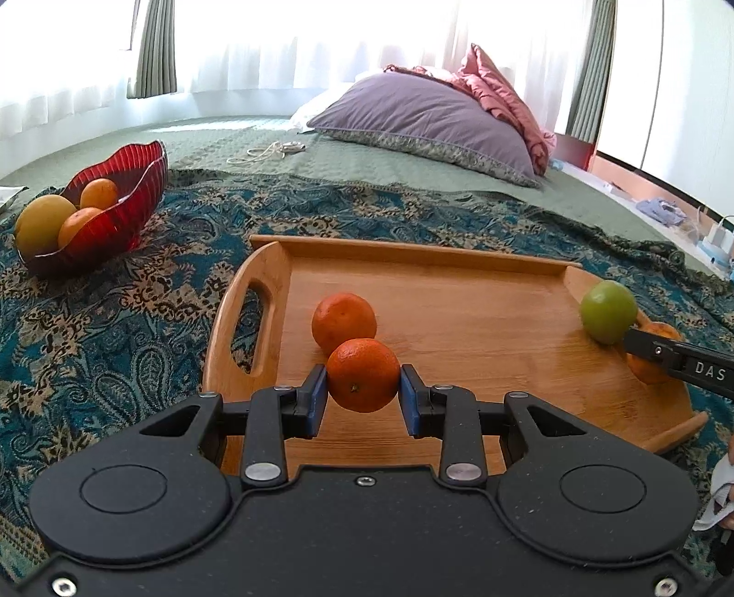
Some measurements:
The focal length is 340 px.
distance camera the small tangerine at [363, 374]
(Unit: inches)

I'd estimate 5.2 in.

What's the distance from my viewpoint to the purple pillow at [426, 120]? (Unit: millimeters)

About 861 mm from the camera.

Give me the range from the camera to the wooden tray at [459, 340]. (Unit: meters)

Approximately 0.247 m.

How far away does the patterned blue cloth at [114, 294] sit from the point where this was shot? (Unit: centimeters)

It's about 24.3 cm away.

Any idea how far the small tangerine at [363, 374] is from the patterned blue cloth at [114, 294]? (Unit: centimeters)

24.7 cm or so.

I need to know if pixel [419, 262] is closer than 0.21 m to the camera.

No

